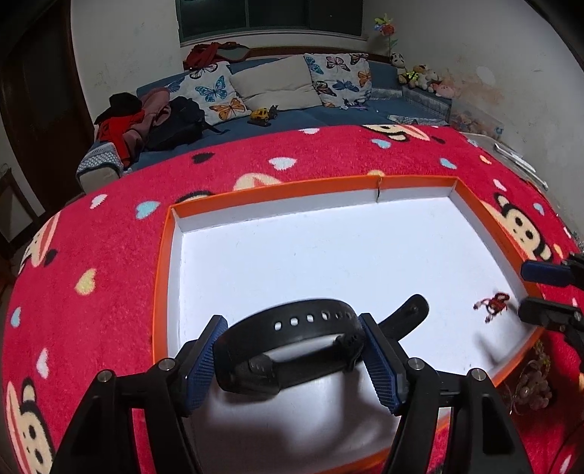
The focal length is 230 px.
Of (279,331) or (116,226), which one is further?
(116,226)

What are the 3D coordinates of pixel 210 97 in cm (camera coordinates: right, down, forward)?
(-51.4, -90.3, 122.5)

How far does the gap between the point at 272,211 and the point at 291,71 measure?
5.385 ft

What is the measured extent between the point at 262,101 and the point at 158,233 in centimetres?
145.5

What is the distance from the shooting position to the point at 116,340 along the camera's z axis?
124mm

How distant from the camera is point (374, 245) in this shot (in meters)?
0.181

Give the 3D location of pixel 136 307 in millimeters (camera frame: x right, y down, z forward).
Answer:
(-120, 52, 144)

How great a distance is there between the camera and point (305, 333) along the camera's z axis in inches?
3.12

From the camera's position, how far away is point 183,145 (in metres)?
1.057

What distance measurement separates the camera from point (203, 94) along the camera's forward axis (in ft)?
3.938

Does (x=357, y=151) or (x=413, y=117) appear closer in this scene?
(x=357, y=151)

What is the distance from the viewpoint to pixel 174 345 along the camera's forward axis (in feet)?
0.383

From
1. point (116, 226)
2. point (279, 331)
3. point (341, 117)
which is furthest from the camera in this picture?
point (341, 117)

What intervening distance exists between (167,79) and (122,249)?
1614 millimetres

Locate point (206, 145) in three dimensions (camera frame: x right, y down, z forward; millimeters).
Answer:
(-419, -462, 1039)

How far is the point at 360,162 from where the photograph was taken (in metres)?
0.272

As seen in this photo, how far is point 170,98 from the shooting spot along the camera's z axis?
1117 mm

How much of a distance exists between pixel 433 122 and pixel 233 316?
189.8cm

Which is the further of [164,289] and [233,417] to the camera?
[164,289]

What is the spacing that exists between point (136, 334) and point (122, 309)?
0.029 m

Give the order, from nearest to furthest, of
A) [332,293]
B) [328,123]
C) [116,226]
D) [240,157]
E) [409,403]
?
[409,403], [332,293], [116,226], [240,157], [328,123]

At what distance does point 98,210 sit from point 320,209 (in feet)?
0.925

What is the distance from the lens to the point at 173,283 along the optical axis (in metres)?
0.143
